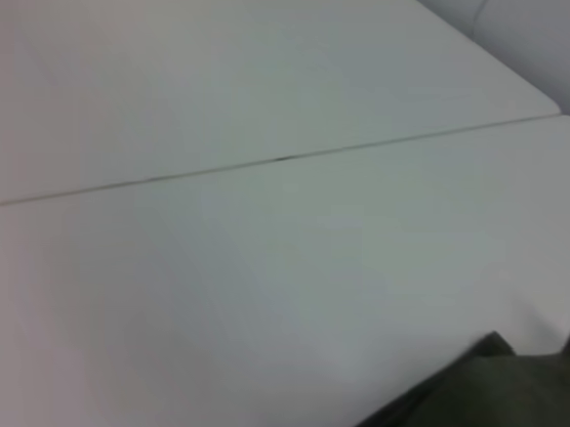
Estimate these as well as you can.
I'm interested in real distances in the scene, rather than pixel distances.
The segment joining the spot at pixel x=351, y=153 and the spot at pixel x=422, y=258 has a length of 0.11 m.
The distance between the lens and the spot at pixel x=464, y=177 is 0.52 m.
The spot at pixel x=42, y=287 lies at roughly 0.28 m from the camera.
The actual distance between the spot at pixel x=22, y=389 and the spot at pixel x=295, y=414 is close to 0.12 m.
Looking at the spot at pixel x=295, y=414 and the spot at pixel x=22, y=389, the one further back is the spot at pixel x=295, y=414.
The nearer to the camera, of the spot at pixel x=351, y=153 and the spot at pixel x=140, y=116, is the spot at pixel x=140, y=116.
